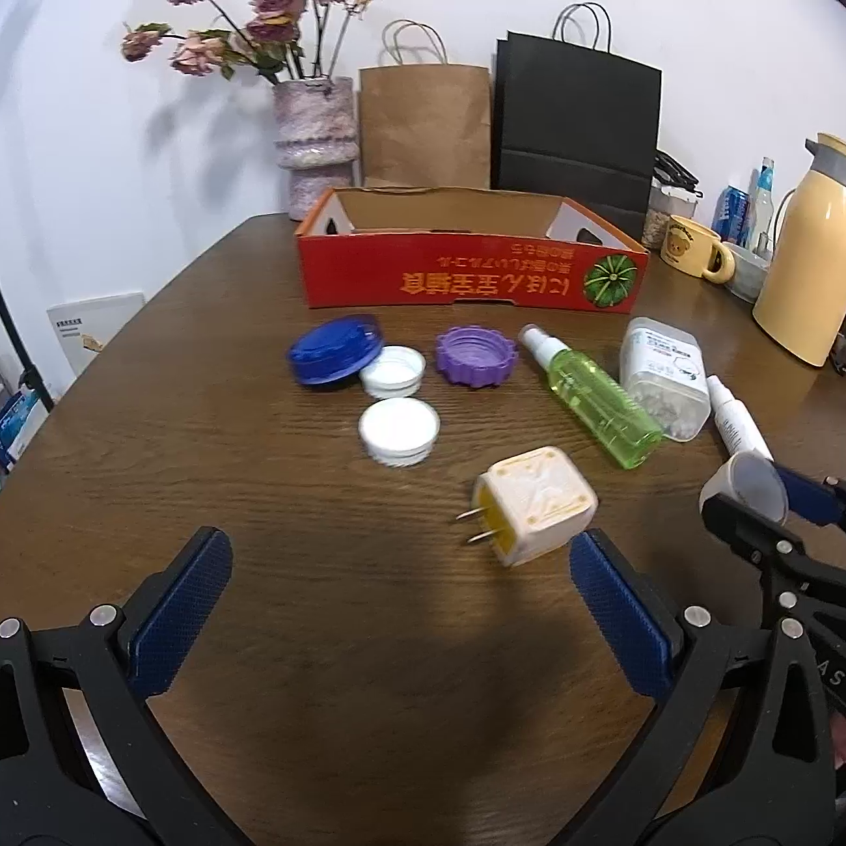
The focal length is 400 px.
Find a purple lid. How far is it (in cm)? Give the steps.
Location: (474, 358)
Edges: (435, 357), (517, 357)
Size in pixels = 517 - 435 = 82 px
True size ≈ 5.5 cm
Distance = focal length * true size / size in pixels = 400 * 5.5 / 82 = 26.8 cm
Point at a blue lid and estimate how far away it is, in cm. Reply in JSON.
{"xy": [334, 351], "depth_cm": 24.7}
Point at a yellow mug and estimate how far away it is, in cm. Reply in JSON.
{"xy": [695, 246], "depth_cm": 45.0}
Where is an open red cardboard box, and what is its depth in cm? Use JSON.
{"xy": [468, 280], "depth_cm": 33.2}
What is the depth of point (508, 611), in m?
0.155
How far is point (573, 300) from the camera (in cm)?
34.6
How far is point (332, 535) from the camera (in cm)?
18.5
